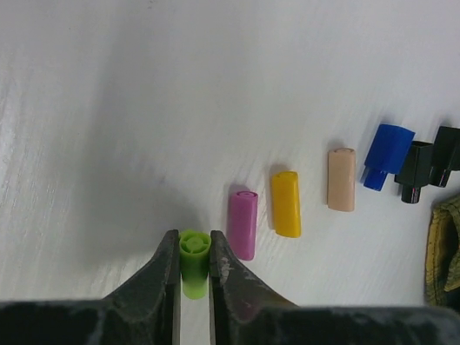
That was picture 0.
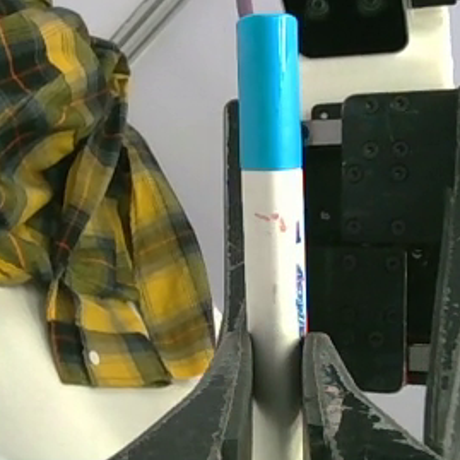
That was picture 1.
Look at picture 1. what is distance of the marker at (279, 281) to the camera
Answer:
I'd estimate 0.135 metres.
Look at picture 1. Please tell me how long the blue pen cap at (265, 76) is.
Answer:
0.030 metres or so.
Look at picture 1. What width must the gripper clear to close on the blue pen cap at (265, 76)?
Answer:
0.012 metres or so.
